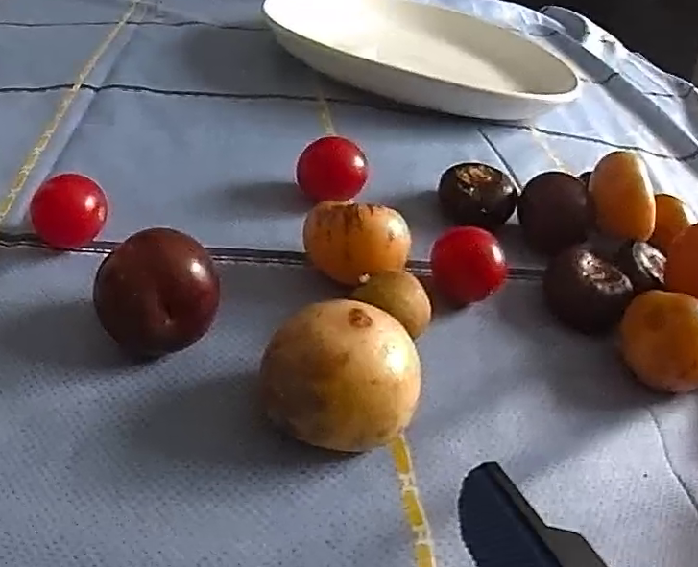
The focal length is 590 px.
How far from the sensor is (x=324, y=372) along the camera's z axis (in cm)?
15.0

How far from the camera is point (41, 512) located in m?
0.13

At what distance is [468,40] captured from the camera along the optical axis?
0.52 meters

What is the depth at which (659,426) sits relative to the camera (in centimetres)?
19.4

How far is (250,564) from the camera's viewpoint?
12.9cm

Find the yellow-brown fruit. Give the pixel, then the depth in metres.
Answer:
(341, 374), 0.150 metres

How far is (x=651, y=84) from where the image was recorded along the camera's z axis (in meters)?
0.62

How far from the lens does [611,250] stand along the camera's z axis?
0.885 ft

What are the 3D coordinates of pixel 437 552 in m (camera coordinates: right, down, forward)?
(0.025, 0.067, 0.139)

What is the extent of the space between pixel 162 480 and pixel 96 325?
0.217 ft

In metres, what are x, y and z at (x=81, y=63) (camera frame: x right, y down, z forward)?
(-0.184, -0.161, 0.370)

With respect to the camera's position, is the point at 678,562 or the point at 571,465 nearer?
the point at 678,562

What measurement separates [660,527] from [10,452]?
7.69 inches

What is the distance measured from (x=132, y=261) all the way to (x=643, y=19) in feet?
5.74

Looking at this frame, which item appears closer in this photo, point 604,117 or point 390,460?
point 390,460

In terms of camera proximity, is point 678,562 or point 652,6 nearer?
point 678,562

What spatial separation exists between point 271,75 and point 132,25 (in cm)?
16.3

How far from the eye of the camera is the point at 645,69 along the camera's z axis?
66.2 cm
